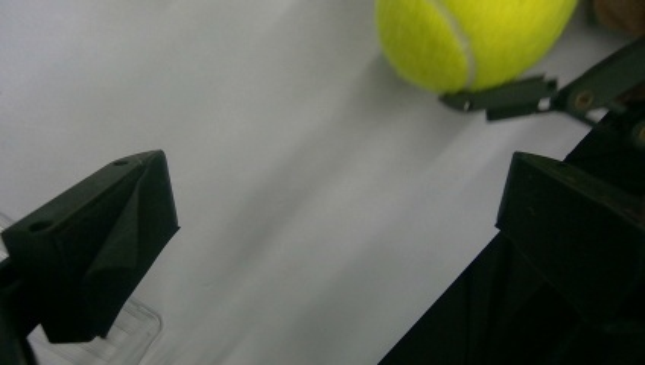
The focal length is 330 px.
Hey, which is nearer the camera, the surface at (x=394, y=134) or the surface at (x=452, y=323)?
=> the surface at (x=394, y=134)
